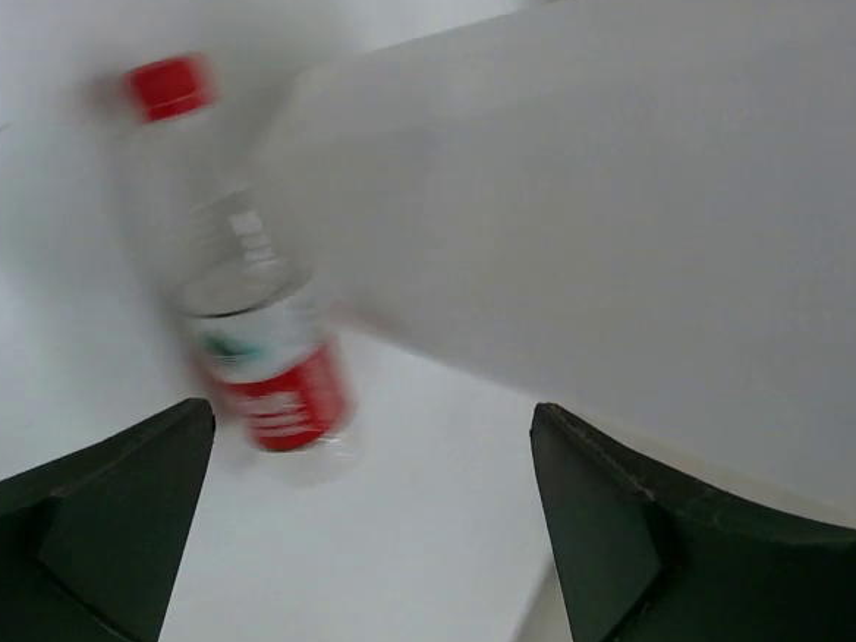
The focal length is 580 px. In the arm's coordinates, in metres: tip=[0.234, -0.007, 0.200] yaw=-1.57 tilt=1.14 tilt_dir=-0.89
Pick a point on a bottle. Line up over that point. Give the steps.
Bottle: pixel (242, 298)
Going straight down, the gripper lands at: (16, 331)
Offset right in the picture ≈ 0.072 m
Offset up in the picture ≈ 0.007 m
Picture right, in the arm's axes = (cos(yaw), sin(yaw)) = (cos(-1.57), sin(-1.57)) = (0.001, -1.000)
Picture up, in the arm's axes = (-sin(yaw), cos(yaw)) = (1.000, 0.001)
Move = offset right · picture right + offset up · picture up = 0.072 · (0.001, -1.000) + 0.007 · (1.000, 0.001) = (0.007, -0.072) m
Goal = tip + move = (0.234, -0.007) + (0.007, -0.072) = (0.241, -0.079) m
Distance to move = √(0.007² + (-0.072)²) = 0.072 m
Lined up to begin with (within 0.02 m)? 0.072 ≥ 0.02, so no
